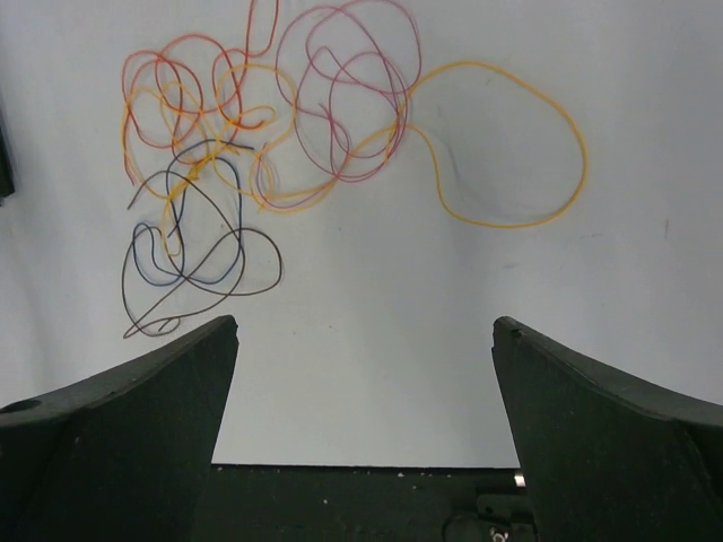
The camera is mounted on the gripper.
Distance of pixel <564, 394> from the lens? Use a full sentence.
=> The camera sees pixel <564, 394> at a depth of 9.5 cm.
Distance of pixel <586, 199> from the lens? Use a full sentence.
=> The camera sees pixel <586, 199> at a depth of 30.5 cm.
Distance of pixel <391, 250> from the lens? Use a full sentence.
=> The camera sees pixel <391, 250> at a depth of 36.5 cm.
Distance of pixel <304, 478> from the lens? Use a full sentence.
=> The camera sees pixel <304, 478> at a depth of 43.7 cm.
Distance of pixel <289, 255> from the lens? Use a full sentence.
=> The camera sees pixel <289, 255> at a depth of 40.2 cm.
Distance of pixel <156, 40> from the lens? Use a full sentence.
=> The camera sees pixel <156, 40> at a depth of 41.7 cm.
